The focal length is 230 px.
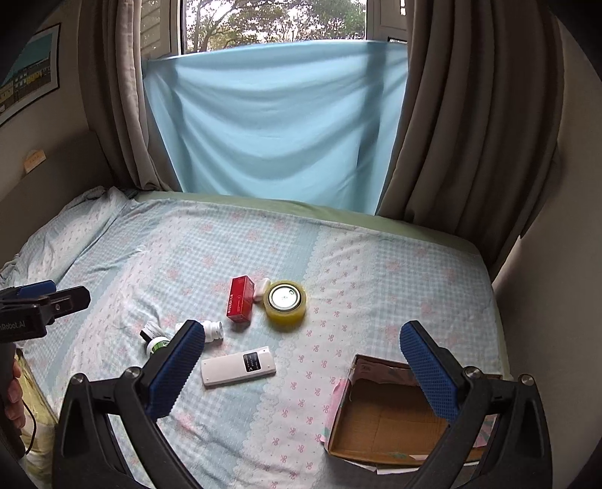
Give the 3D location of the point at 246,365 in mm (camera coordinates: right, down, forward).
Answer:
(-108, 213, 414)

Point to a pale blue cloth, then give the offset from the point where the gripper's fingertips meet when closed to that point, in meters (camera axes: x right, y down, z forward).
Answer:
[271, 120], offset (-0.125, -0.600, 0.701)

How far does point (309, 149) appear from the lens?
0.886m

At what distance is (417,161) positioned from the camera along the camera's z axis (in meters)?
0.612

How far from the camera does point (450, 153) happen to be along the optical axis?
54.6 centimetres

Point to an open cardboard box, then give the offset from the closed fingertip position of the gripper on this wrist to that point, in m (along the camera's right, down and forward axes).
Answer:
(380, 425), offset (0.145, 0.274, 0.197)

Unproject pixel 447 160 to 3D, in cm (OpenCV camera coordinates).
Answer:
(45.3, -30.0, 56.7)

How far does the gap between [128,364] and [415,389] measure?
2.109 feet

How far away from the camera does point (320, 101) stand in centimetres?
73.2

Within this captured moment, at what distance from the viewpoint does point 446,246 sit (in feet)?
2.107

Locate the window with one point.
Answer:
[271,22]

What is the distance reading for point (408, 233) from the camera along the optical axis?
693 millimetres

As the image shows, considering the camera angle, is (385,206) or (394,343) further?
(385,206)

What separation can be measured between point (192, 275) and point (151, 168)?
2.302 feet

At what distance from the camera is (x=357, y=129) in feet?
2.548

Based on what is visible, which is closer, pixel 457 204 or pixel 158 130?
pixel 457 204

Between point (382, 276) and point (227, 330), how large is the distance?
406 millimetres

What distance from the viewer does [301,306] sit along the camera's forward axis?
48.9 cm

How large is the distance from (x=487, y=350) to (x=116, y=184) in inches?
69.77

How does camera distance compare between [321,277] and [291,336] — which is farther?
[321,277]
